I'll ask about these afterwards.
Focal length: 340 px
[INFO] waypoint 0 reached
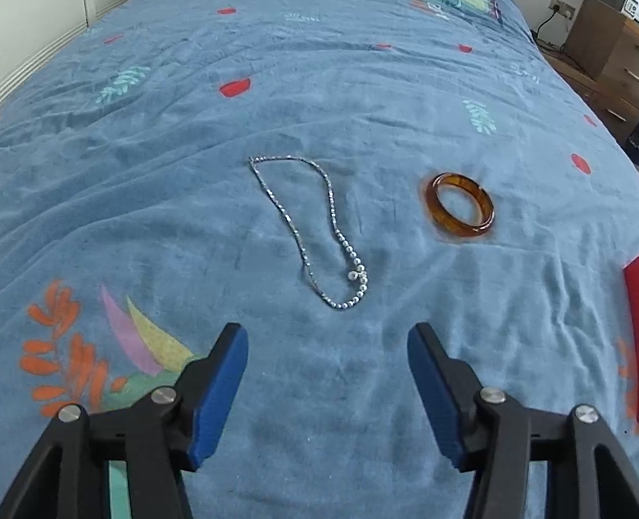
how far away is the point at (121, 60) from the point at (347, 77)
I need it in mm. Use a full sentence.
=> Taking depth into account, the point at (347, 77) and the point at (121, 60) are 384 millimeters apart.
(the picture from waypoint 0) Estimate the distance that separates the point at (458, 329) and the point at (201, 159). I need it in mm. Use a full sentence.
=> distance from the point at (458, 329) to the point at (201, 159) is roughly 273 millimeters
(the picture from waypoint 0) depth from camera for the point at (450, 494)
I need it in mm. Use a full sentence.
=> The camera sees the point at (450, 494) at a depth of 182 millimeters.
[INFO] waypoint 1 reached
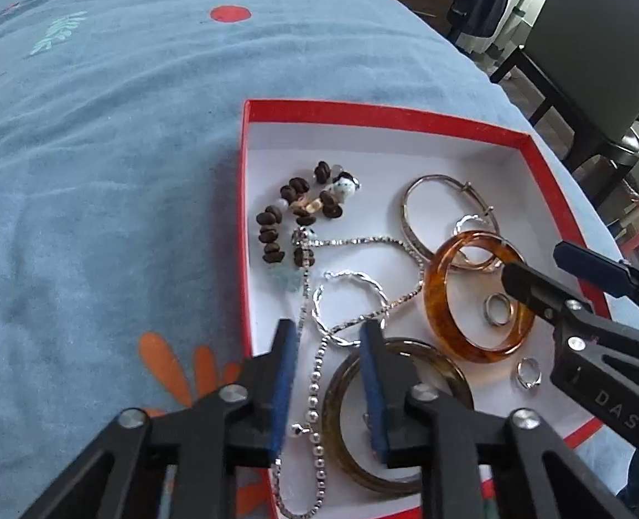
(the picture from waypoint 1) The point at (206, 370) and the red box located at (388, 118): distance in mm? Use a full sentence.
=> The distance from the point at (206, 370) to the red box located at (388, 118) is 166 millimeters.
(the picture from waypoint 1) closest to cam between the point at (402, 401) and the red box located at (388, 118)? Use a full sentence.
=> Measured from the camera, the closer of the point at (402, 401) and the red box located at (388, 118) is the point at (402, 401).
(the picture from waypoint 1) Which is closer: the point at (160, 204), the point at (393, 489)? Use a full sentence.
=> From the camera's viewpoint, the closer of the point at (160, 204) and the point at (393, 489) is the point at (393, 489).
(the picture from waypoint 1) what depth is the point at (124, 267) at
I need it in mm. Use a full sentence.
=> The point at (124, 267) sits 143 millimeters from the camera.
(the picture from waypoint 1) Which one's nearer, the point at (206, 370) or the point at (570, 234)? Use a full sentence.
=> Of the two, the point at (206, 370) and the point at (570, 234), the one nearest the camera is the point at (206, 370).
